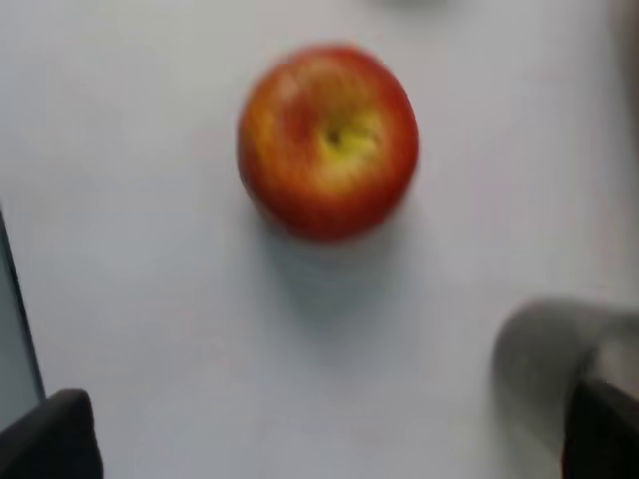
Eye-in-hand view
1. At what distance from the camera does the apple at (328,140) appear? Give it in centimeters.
24.9 cm
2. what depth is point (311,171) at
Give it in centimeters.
24.5 cm
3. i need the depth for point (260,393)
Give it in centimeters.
31.8 cm
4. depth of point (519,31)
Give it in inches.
12.1 in
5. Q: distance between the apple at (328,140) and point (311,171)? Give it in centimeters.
1.5 cm
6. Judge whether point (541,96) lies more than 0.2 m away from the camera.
yes
